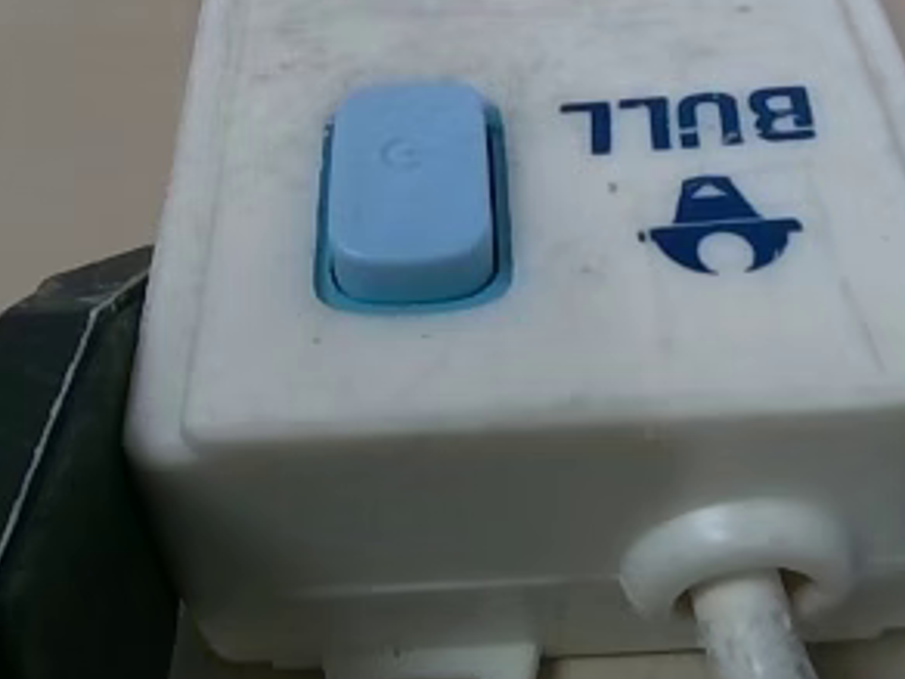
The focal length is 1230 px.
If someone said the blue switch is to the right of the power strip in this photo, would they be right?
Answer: No
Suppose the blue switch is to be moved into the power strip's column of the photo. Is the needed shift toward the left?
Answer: No
